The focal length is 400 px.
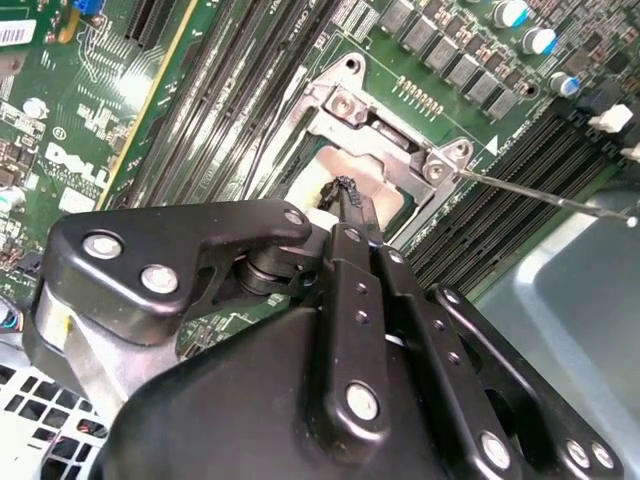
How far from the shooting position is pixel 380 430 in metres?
0.061

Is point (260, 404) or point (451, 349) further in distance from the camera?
point (451, 349)

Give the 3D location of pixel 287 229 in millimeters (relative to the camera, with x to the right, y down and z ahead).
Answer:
(-9, -2, 112)

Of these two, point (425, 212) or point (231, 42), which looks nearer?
point (231, 42)

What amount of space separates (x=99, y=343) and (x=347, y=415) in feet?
0.146

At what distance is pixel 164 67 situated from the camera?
0.117 m

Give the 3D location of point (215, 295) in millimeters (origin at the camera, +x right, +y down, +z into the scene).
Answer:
(-28, 16, 106)

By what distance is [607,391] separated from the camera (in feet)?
0.437

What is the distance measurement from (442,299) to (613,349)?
7.2cm

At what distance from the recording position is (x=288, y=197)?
0.544ft

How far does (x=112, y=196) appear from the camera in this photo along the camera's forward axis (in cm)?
14.7

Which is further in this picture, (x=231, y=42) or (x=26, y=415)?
(x=26, y=415)

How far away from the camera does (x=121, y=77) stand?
0.149 meters

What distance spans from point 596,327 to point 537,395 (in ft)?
0.241

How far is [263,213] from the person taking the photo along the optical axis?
11.2 centimetres

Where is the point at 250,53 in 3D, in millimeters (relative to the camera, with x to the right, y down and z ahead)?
(-25, -66, 143)

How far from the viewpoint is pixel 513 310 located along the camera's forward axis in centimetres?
18.3

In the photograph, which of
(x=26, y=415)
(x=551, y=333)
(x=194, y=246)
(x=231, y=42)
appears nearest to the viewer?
(x=194, y=246)

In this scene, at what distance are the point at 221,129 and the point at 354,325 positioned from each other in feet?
0.351

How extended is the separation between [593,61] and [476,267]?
3.76 inches

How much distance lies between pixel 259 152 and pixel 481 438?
0.420ft

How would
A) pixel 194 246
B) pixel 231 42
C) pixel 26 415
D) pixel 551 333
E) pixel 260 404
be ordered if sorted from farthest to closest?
1. pixel 26 415
2. pixel 551 333
3. pixel 231 42
4. pixel 194 246
5. pixel 260 404

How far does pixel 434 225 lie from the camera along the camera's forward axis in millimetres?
180
